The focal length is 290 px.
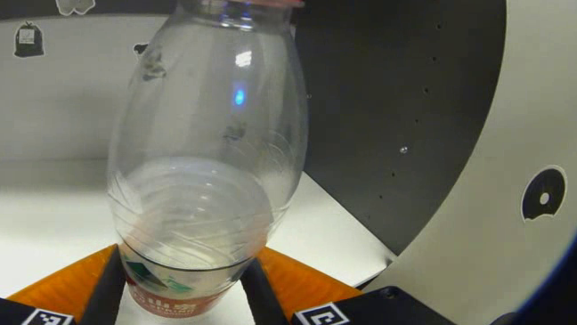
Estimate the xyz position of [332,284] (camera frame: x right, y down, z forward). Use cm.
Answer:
(2.3, 5.7, 10.8)

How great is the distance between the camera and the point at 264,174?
7.9 cm

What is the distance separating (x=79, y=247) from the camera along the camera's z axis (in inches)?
7.79

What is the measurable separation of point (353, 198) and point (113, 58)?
333mm

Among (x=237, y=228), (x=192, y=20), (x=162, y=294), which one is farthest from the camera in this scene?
(x=162, y=294)

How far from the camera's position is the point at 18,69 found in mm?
187

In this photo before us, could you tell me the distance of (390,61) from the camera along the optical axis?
10.00 inches

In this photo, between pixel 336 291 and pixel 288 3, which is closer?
pixel 288 3

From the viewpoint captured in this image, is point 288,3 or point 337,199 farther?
point 337,199

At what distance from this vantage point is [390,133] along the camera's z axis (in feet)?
0.904

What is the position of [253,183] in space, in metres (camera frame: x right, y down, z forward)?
(-0.009, 0.007, 0.078)

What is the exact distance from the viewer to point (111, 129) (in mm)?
299

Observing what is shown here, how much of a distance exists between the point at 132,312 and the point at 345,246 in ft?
0.707

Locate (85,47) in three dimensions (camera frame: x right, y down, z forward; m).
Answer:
(-0.211, -0.138, 0.223)

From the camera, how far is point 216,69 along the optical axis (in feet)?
0.201

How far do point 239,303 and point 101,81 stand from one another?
0.299 m

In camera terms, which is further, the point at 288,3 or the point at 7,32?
the point at 7,32

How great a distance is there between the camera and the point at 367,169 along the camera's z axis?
0.309 meters

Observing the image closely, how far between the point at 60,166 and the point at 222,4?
1.154ft

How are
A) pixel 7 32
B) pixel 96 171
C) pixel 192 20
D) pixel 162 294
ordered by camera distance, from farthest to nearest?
pixel 96 171, pixel 7 32, pixel 162 294, pixel 192 20

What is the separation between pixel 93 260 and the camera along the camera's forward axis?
0.104 m

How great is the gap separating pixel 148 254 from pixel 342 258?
0.233m
